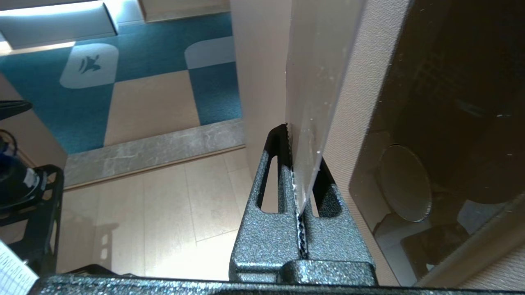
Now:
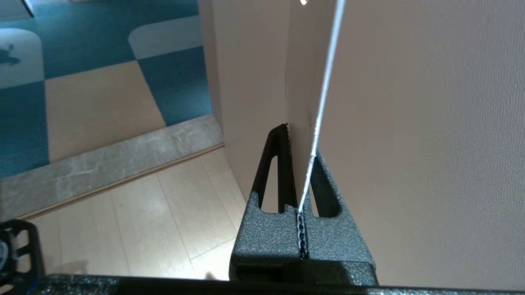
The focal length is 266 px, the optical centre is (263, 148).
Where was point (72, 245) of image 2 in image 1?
[105, 213]
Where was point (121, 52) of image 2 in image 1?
[176, 62]
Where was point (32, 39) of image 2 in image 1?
[112, 51]
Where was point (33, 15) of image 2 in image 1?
[117, 33]
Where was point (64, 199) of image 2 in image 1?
[107, 176]
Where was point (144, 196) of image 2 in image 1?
[170, 182]
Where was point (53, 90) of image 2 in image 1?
[119, 90]
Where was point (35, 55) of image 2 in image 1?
[112, 63]
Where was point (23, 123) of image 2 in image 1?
[92, 115]
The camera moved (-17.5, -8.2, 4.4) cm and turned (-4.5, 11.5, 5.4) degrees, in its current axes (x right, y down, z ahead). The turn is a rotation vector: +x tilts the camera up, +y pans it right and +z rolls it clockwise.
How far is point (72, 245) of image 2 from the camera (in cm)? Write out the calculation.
Match in image 1: (105, 213)
Lens distortion: small
Without the rotation = (105, 213) rotated by (4.5, -11.5, -5.4) degrees = (34, 219)
Disparity in x = 34 - 72 = -38 px
Pixels from centre = 34 - 263 = -229 px
Depth = (focal length · move right - pixels from centre · move ahead) / disparity = (266 · (-17.5) - (-229) · 4.4) / (-38) = (-4655 - (-1007.6)) / (-38) = -3647.4 / (-38) = 96.0 cm
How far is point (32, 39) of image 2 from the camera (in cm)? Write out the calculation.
Match in image 1: (112, 51)
Lens distortion: small
Without the rotation = (112, 51) rotated by (4.5, -11.5, -5.4) degrees = (12, 29)
Disparity in x = 12 - 32 = -20 px
Pixels from centre = 12 - 263 = -251 px
Depth = (focal length · move right - pixels from centre · move ahead) / disparity = (266 · (-17.5) - (-251) · 4.4) / (-20) = (-4655 - (-1104.4)) / (-20) = -3550.6 / (-20) = 177.5 cm
